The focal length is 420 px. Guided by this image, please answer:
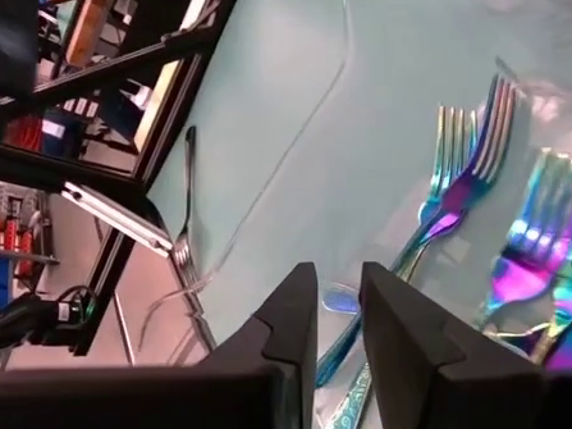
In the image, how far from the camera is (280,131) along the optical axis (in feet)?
1.239

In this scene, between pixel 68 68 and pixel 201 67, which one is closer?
pixel 201 67

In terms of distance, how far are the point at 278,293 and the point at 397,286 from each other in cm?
2.5

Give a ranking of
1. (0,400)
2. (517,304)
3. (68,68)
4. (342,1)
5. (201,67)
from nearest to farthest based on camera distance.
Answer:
(0,400)
(517,304)
(342,1)
(201,67)
(68,68)

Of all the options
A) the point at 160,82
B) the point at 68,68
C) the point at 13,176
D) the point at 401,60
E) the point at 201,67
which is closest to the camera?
the point at 401,60

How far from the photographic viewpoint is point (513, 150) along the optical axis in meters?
0.205

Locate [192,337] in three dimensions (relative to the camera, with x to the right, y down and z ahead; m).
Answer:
(-0.093, 0.123, 0.422)

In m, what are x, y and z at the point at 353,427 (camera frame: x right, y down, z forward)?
(0.040, 0.124, 0.242)

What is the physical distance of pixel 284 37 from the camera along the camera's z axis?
1.328 feet

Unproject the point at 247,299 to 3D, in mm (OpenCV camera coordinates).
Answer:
(-33, 73, 363)

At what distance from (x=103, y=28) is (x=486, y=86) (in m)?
1.690

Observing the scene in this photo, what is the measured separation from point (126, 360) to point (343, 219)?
0.402m

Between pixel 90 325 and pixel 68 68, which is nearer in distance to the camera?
pixel 90 325

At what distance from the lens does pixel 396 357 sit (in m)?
0.077

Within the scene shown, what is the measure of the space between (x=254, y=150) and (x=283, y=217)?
9.3 centimetres

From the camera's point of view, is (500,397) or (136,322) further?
(136,322)

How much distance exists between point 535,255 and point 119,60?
450 mm

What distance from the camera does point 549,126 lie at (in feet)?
0.636

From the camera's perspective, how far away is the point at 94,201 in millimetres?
499

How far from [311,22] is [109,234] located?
1.428 ft

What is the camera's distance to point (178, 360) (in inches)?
17.22

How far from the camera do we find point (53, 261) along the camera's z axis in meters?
4.466

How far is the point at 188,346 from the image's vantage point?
16.80 inches
